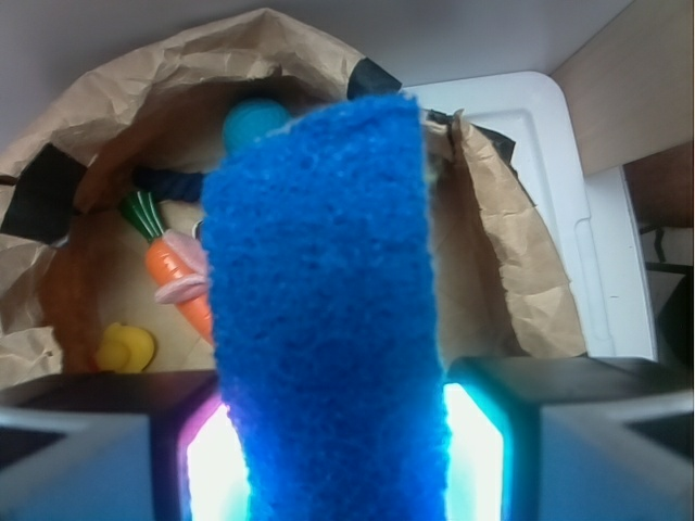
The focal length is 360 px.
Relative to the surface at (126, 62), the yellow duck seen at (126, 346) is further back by 0.053 m.
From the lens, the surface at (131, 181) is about 0.207 m away.
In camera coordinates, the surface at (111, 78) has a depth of 0.145 m.
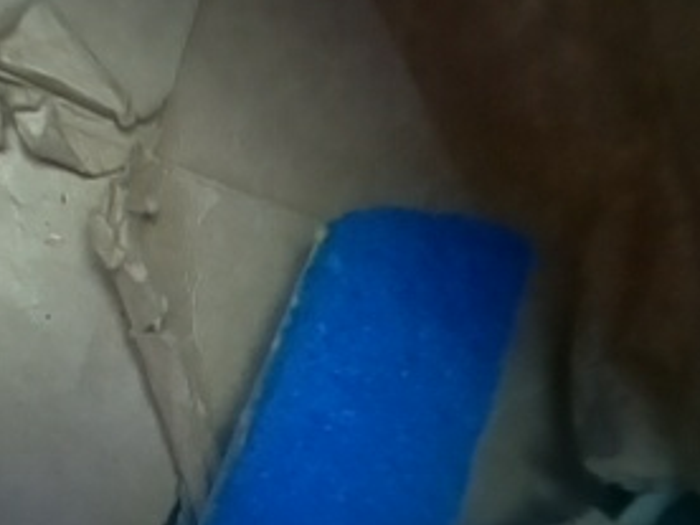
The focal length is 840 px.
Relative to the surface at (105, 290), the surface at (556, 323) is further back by 0.021 m.
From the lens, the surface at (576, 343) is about 0.127 m away.
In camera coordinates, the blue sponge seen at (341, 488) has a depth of 0.097 m.
